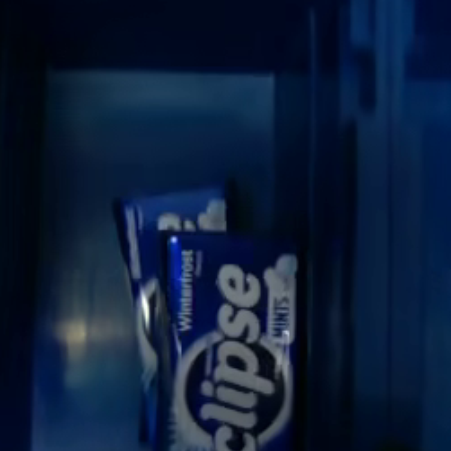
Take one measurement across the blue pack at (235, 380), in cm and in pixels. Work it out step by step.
Physical span ≈ 3.4 cm
Edges: (160, 379), (293, 381)
Span in the image = √((293 − 160)² + (381 − 379)²) = 133 px
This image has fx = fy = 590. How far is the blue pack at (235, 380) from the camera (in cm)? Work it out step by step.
Depth = focal length × physical span ÷ span in the image = 590 × 3.4 ÷ 133 = 15.1 cm
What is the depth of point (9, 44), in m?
0.16
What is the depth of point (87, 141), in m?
0.20
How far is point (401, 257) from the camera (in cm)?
12.2
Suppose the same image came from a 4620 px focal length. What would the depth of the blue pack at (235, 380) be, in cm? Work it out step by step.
Depth = focal length × physical span ÷ span in the image = 4620 × 3.4 ÷ 133 = 118.1 cm
